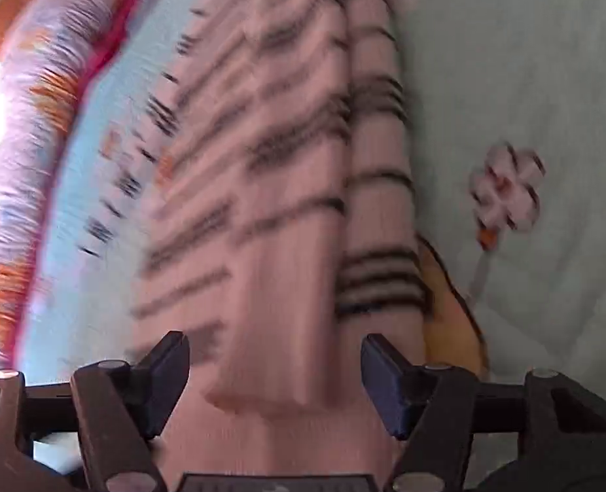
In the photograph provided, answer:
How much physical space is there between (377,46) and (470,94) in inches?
2.40

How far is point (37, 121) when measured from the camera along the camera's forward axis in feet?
3.367

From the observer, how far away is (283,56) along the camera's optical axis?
0.893 ft

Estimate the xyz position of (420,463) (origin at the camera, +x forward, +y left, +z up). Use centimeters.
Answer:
(6.4, -1.7, -3.1)

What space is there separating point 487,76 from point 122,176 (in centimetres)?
56.1

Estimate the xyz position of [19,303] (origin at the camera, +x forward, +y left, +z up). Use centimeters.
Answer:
(91.8, 60.5, -13.0)

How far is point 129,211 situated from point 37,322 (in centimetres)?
45.1

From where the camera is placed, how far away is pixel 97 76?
3.924ft

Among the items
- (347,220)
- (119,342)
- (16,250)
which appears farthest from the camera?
(16,250)

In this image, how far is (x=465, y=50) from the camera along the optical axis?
0.201m

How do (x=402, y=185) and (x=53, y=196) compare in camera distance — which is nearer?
(x=402, y=185)

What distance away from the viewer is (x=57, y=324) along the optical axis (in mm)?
701

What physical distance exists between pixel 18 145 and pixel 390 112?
105.9 cm

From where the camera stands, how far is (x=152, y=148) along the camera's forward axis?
570mm

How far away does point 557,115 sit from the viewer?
15.4cm

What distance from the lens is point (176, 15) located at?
73.7cm

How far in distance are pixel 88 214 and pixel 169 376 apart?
720 millimetres

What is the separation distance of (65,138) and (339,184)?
3.637ft

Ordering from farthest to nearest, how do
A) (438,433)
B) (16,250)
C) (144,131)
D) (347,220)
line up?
(16,250) > (144,131) > (347,220) > (438,433)

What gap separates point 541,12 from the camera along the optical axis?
0.556 ft

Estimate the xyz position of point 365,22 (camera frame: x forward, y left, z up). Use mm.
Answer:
(239, -34, 118)

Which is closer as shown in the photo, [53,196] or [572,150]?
[572,150]
